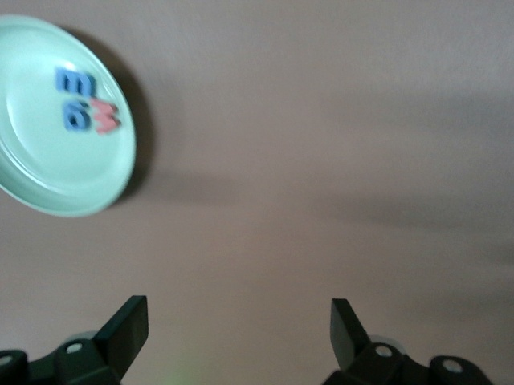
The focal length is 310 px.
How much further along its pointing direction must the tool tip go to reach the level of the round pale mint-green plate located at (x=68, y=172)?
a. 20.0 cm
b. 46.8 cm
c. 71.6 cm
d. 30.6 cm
a
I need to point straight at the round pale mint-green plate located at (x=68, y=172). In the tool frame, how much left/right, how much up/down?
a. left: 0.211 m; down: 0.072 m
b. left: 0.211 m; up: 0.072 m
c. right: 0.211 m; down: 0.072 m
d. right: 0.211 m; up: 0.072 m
b
